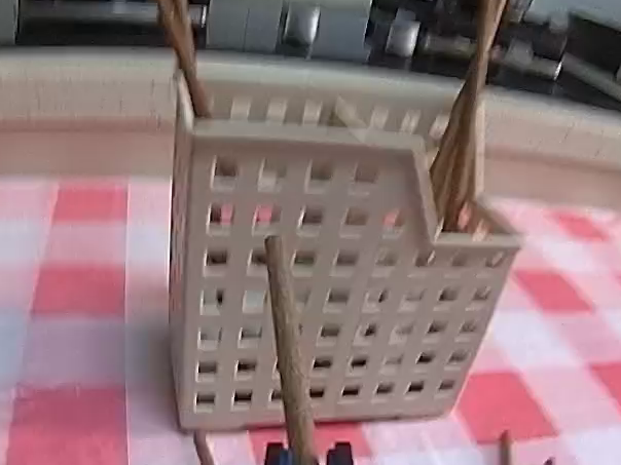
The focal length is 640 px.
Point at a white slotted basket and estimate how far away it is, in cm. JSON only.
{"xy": [395, 294], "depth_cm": 26.1}
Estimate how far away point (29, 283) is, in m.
0.36
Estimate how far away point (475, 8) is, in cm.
70.4
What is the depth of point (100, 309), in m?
0.35
